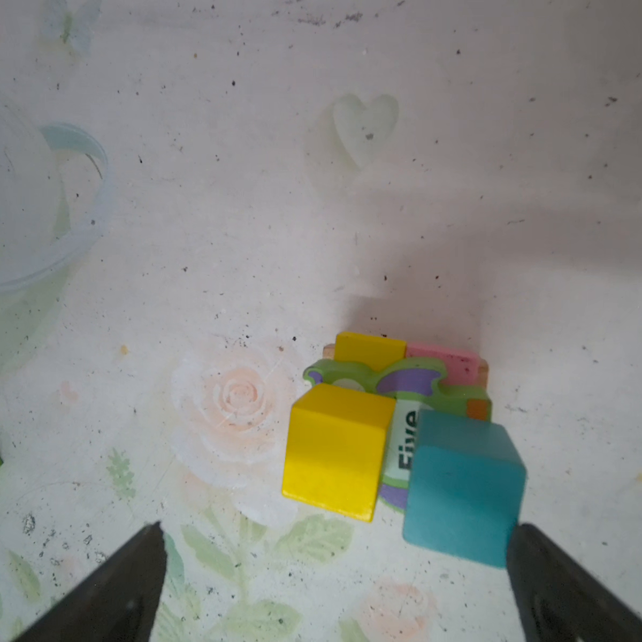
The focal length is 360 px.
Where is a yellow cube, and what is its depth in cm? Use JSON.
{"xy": [338, 418], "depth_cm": 10.8}
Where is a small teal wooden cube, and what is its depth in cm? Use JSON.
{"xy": [466, 489], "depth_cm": 10.1}
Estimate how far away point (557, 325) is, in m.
0.17
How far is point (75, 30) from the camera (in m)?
0.22
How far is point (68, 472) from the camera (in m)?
0.26
